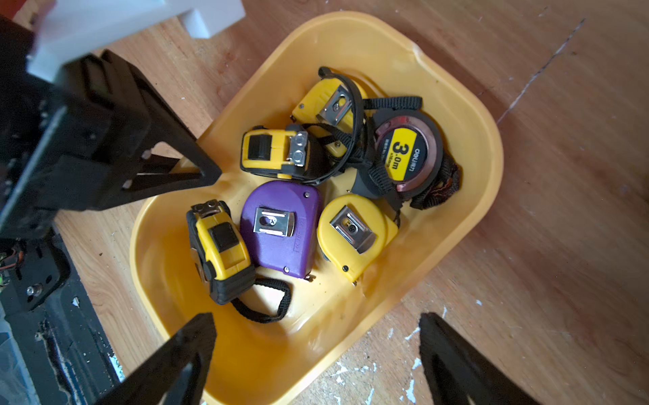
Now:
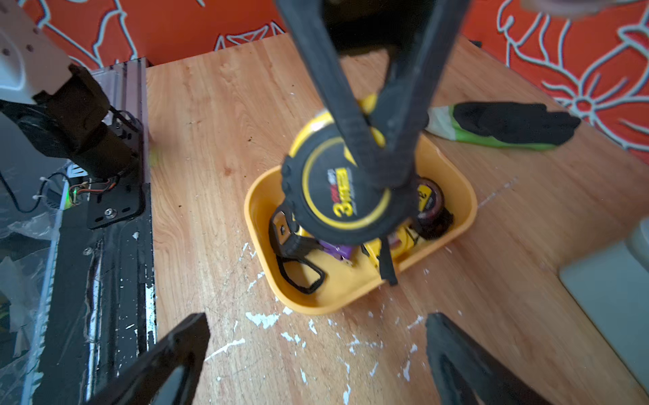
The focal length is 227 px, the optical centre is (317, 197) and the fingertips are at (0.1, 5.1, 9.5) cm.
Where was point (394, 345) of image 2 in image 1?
[391, 364]
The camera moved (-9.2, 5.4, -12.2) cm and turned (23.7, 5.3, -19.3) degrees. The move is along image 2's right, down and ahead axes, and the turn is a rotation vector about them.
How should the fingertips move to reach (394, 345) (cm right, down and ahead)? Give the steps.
In image 1: (391, 364)
Lens distortion: small
With the camera's turn undone = (391, 364) rotated by (-23.7, -5.3, 19.3) degrees = (291, 609)
Disparity in y = 609 − 345 = 264 px
Pixels from centre = 609 − 197 = 412 px
Depth = (focal length × move down − pixels from centre × move ahead) / disparity = (227 × 5.4 − 412 × (-12.2)) / 264 = (1225.8 − (-5026.4)) / 264 = 6252.2 / 264 = 23.7 cm
Right of the camera ≈ 8.1 cm
Down from the camera ≈ 14.5 cm
Offset = (right, down, depth) − fingertips = (8.1, 14.5, 23.7) − (0.1, 5.1, 9.5) = (8.0, 9.4, 14.2) cm
If I closed now, would that point be between the fingertips? no
